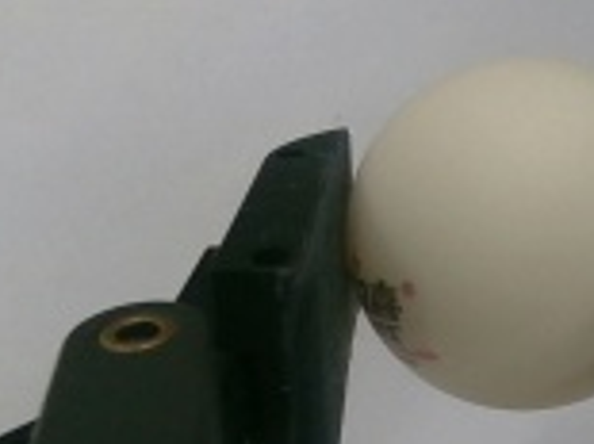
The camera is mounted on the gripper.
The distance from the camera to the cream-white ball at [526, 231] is 9.2 cm.
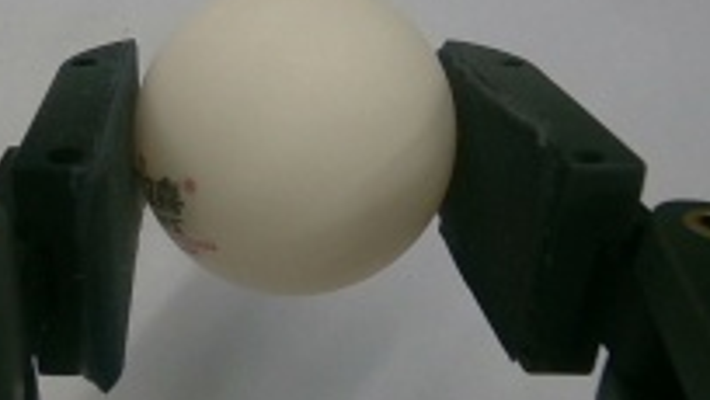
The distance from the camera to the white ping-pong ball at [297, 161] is 8.9 cm.
